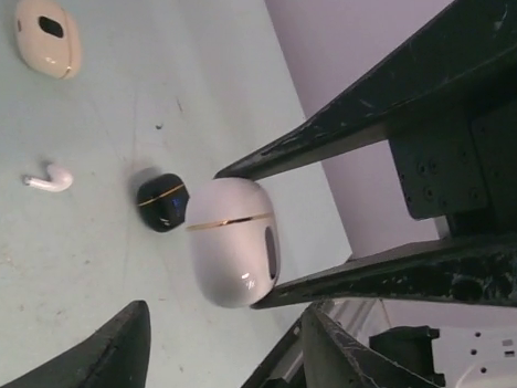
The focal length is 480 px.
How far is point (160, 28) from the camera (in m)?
0.47
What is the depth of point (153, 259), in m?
0.39
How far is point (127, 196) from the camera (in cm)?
38.0
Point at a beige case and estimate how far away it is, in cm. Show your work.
Location: (48, 32)
Edges: (17, 37), (77, 37)
Span in the image = 77 - 17 = 60 px
True span ≈ 4.2 cm
Distance from the camera = focal length × true span / span in the image = 480 × 4.2 / 60 = 33.6 cm
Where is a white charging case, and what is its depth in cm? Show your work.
Location: (230, 211)
Edges: (223, 178), (244, 305)
Span in the image = √((244 - 223)² + (305 - 178)²) = 129 px
True span ≈ 4.2 cm
Distance from the camera = focal length × true span / span in the image = 480 × 4.2 / 129 = 15.6 cm
